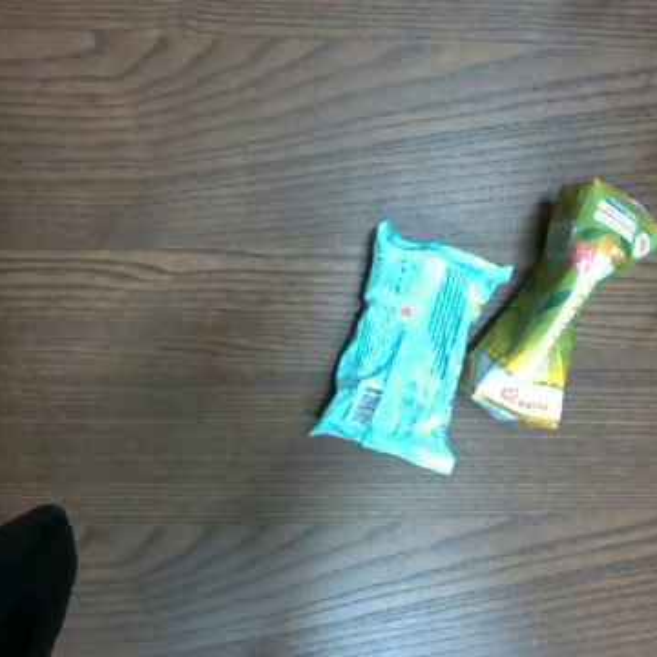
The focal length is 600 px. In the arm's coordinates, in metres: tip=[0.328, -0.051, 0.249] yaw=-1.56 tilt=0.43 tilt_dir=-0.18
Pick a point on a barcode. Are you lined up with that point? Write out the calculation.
Barcode: at (369, 393)
Where the gripper would land: (334, 375)
Error right in the picture: about 0.019 m
Error up in the picture: about -0.008 m
Picture right, in the arm's axes = (cos(yaw), sin(yaw)) = (cos(-1.56), sin(-1.56)) = (0.011, -1.000)
Picture up, in the arm's axes = (-sin(yaw), cos(yaw)) = (1.000, 0.011)
Move = error right * picture right + error up * picture up = 0.019 * (0.011, -1.000) + (-0.008) * (1.000, 0.011) = (-0.008, -0.019) m
New position = tip + move = (0.328, -0.051) + (-0.008, -0.019) = (0.320, -0.070) m
Distance to move = sqrt((-0.008)^2 + (-0.019)^2) = 0.021 m
Lined up (within 0.02 m)? 0.021 >= 0.02, so no
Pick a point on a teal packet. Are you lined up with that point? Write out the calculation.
Teal packet: at (431, 285)
Where the gripper would land: (334, 375)
Error right in the picture: about 0.052 m
Error up in the picture: about 0.051 m
Picture right, in the arm's axes = (cos(yaw), sin(yaw)) = (cos(-1.56), sin(-1.56)) = (0.011, -1.000)
Picture up, in the arm's axes = (-sin(yaw), cos(yaw)) = (1.000, 0.011)
Move = error right * picture right + error up * picture up = 0.052 * (0.011, -1.000) + 0.051 * (1.000, 0.011) = (0.052, -0.051) m
New position = tip + move = (0.328, -0.051) + (0.052, -0.051) = (0.380, -0.102) m
Distance to move = sqrt(0.052^2 + (-0.051)^2) = 0.073 m
Lined up (within 0.02 m)? 0.073 >= 0.02, so no
